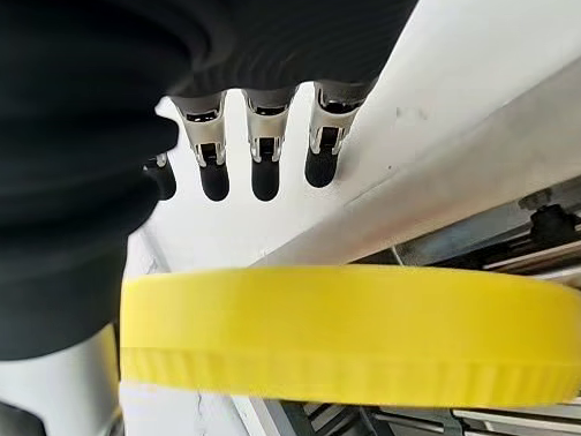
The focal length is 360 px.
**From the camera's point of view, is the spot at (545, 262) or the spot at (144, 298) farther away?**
The spot at (545, 262)

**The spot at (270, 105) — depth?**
13.4 centimetres

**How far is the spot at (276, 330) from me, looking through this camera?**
11.6 centimetres

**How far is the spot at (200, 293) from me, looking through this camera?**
12.8 centimetres

